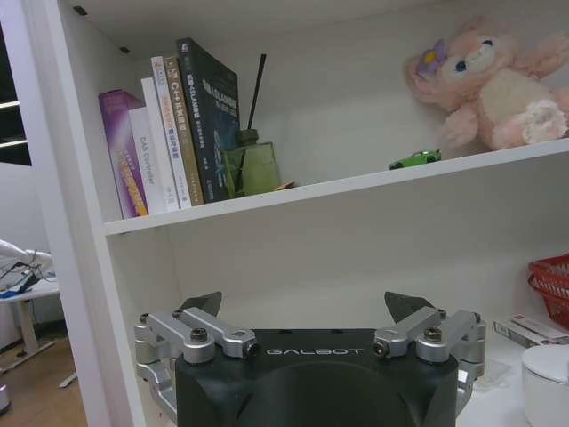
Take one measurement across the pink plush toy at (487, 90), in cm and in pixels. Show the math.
Actual size ≈ 23.8 cm
Opposite edges: (487, 20), (487, 144)
Apparent size = 144 - 20 = 124 px
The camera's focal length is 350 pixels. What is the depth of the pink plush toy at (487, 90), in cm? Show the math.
Depth = focal length × actual size / apparent size = 350 × 23.8 / 124 = 67.2 cm
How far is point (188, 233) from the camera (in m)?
0.738
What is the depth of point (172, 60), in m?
0.536
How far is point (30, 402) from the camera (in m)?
2.386
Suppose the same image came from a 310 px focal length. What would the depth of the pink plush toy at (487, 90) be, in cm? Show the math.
Depth = focal length × actual size / apparent size = 310 × 23.8 / 124 = 59.5 cm
